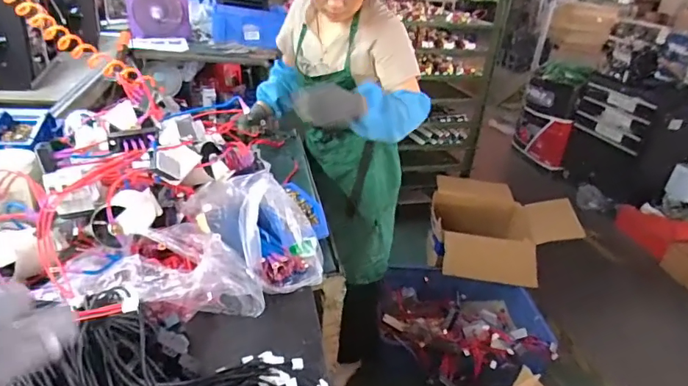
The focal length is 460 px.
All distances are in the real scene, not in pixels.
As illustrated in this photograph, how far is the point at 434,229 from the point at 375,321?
63.3cm

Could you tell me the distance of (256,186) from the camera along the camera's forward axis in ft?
2.508

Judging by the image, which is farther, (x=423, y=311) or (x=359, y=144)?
(x=423, y=311)

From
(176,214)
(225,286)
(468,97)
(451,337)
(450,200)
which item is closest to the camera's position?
(225,286)

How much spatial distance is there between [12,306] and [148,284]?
297mm

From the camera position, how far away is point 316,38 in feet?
4.096

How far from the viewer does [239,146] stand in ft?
3.287

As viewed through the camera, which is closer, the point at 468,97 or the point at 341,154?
the point at 341,154

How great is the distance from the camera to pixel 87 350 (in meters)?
0.487

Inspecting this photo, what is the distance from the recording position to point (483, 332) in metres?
1.537

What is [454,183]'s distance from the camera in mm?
2312

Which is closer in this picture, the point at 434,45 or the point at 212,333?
the point at 212,333

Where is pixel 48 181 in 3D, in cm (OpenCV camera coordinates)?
(-44.8, -1.7, 69.0)

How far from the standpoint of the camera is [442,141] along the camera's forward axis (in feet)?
8.283

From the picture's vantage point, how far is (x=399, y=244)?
2.172m

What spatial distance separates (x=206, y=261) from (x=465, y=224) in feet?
5.696

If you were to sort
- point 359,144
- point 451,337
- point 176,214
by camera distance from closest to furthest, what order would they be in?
point 176,214 < point 359,144 < point 451,337

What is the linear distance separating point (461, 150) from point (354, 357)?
56.13 inches

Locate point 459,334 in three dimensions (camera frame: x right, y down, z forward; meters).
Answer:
(0.387, 0.479, 1.535)

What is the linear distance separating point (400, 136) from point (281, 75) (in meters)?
0.519

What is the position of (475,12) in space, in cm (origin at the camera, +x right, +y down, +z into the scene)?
(67.5, -92.8, 234.6)

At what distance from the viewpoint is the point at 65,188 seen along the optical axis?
68.8cm

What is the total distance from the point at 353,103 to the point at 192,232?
1.536ft
